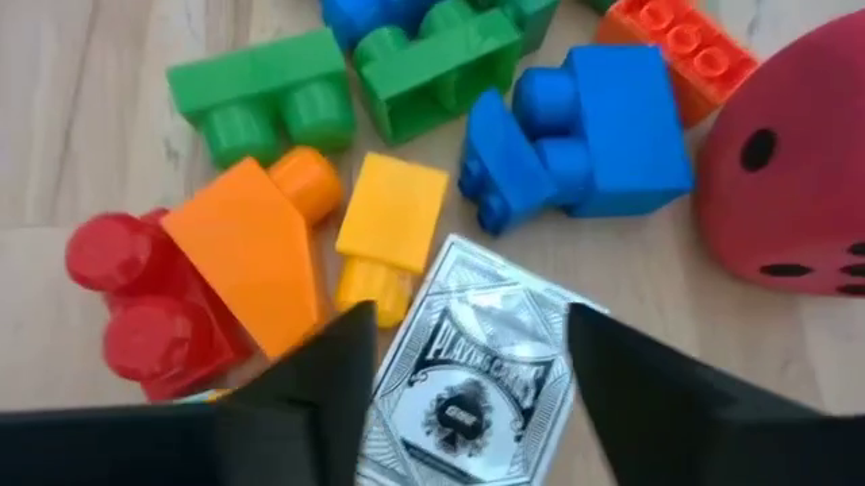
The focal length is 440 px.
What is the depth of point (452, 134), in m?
0.190
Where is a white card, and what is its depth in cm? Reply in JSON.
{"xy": [466, 371], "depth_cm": 14.3}
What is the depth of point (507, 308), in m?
0.150
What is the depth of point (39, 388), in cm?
15.4
